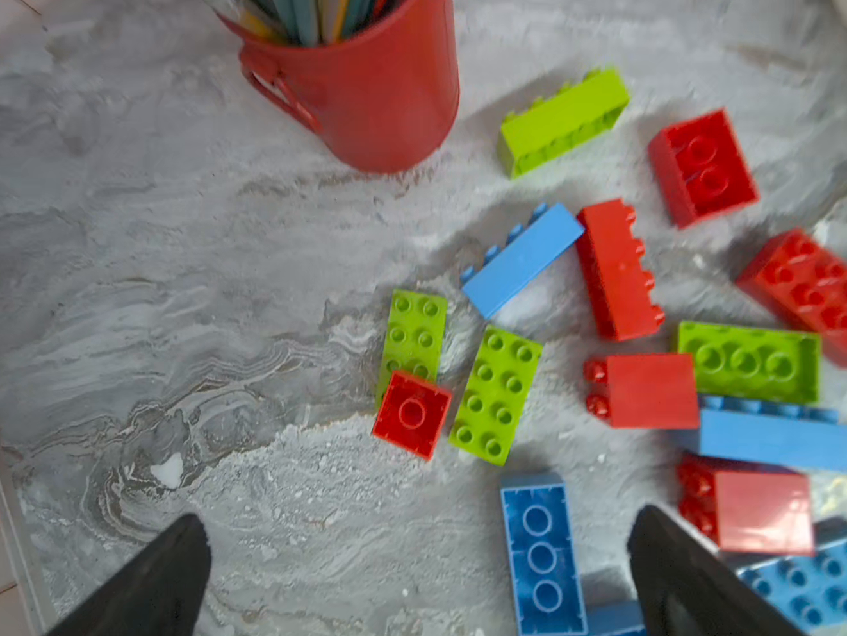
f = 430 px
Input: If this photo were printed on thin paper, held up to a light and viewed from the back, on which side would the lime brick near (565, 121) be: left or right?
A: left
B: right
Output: A
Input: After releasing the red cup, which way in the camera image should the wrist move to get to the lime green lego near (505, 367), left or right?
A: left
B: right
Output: B
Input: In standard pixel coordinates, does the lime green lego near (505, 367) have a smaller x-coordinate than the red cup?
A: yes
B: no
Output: B
